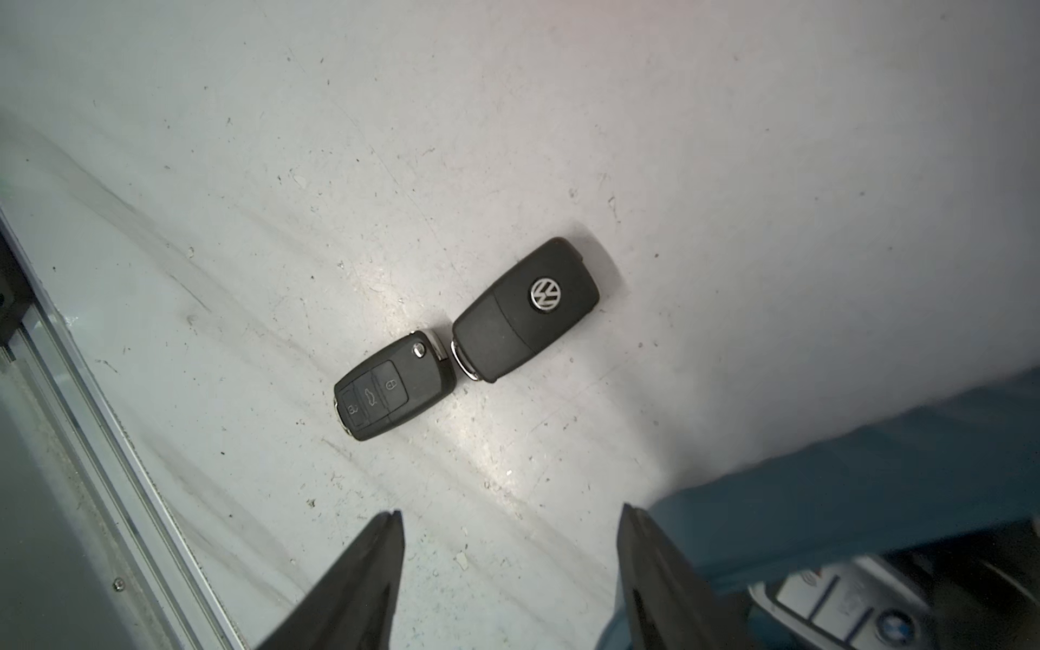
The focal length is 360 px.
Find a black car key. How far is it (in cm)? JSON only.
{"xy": [539, 299], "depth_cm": 14.6}
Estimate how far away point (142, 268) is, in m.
0.235
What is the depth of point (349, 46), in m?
0.175
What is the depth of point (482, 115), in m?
0.162
